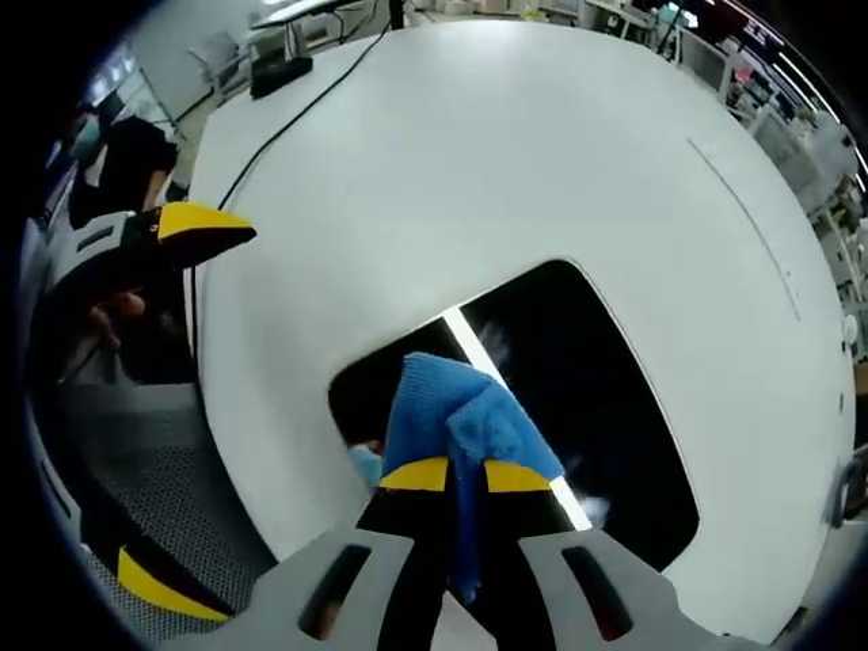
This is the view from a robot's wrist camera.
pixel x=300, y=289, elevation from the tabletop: 0 mm
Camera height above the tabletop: 146 mm
